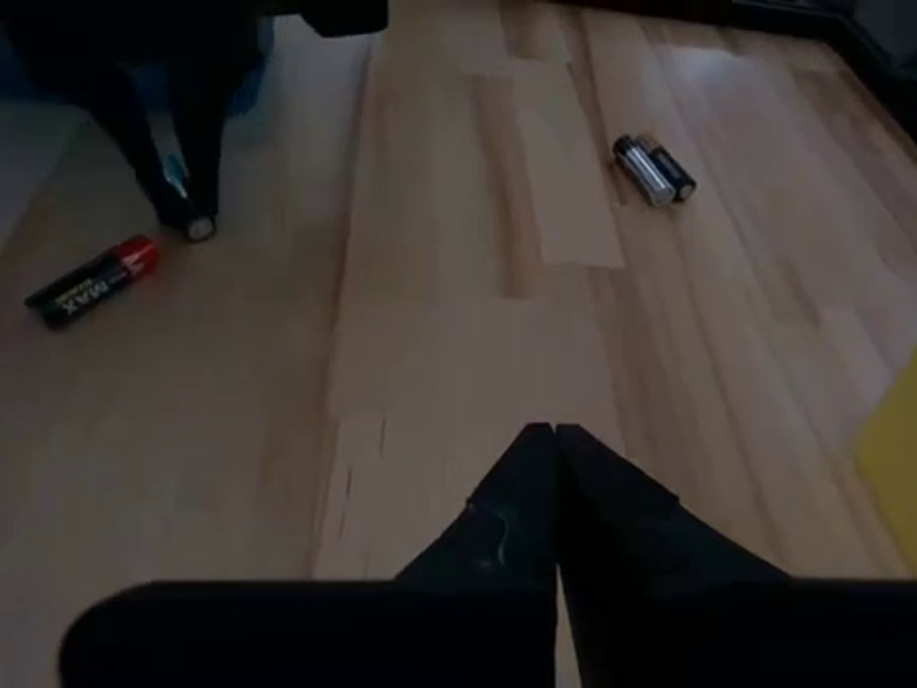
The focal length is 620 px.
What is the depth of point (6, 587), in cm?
17.6
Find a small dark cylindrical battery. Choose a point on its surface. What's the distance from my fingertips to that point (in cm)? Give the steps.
Where the fingertips would meet: pixel (552, 453), depth ≈ 10.9 cm
Small dark cylindrical battery: pixel (69, 297), depth ≈ 23.1 cm
Ahead = object depth - fingertip depth = 23.1 - 10.9 = 12.2 cm
Right of the fingertips ≈ -17.0 cm
Down from the fingertips ≈ -3.8 cm
Straight-line distance = √(ahead² + right² + down²) = √(12.2² + (-17.0)² + (-3.8)²) = 21.3 cm
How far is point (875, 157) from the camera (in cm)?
42.0
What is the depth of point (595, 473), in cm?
8.3
